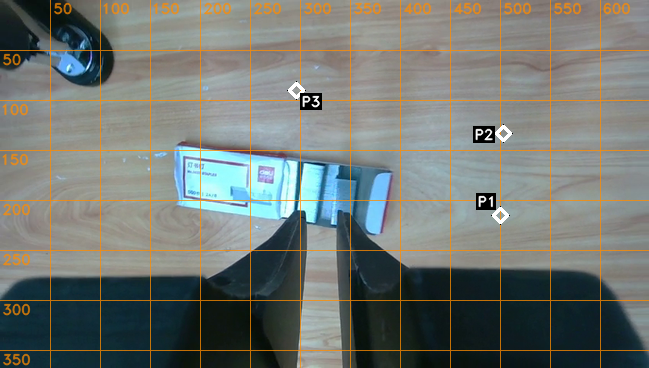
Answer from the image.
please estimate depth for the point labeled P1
Somewhere near 19.3 centimeters.
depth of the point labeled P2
Depth: 18.3 centimeters.
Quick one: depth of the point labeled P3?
Around 19.3 centimeters.
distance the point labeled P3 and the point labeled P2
About 12.0 centimeters, straight-line.
